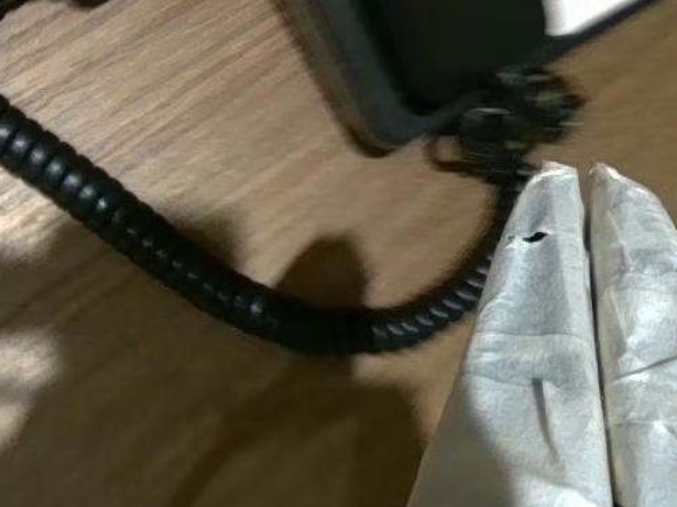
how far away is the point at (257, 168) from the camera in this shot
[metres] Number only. 0.290
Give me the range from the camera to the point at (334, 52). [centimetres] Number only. 25.6
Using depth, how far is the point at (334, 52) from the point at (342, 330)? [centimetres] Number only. 8.5
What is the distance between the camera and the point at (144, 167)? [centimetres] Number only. 27.8
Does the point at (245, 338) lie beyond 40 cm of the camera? no
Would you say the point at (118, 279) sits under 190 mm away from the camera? no
